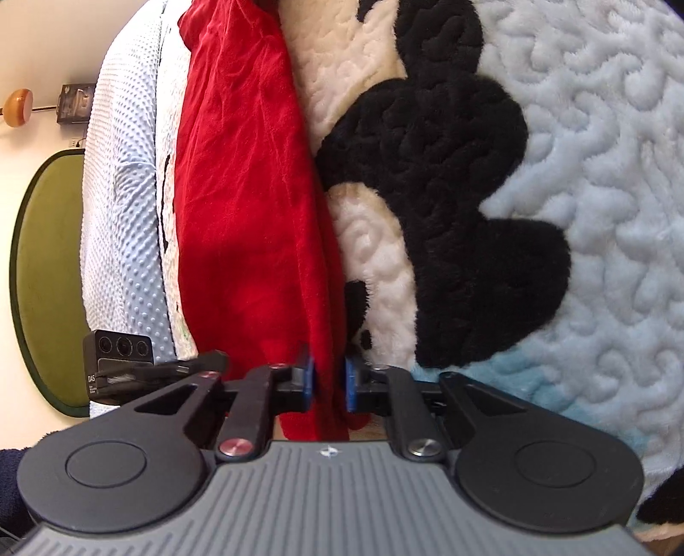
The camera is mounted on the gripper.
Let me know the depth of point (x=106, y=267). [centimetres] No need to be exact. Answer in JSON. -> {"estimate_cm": 76}
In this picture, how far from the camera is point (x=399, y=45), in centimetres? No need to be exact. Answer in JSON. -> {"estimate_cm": 10}
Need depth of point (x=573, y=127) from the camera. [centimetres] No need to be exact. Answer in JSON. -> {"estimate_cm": 6}
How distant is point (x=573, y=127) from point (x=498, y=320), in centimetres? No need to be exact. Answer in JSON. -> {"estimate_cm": 7}
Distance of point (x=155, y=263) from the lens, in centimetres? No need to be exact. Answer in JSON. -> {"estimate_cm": 54}
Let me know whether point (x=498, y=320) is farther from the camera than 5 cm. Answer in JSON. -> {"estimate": true}
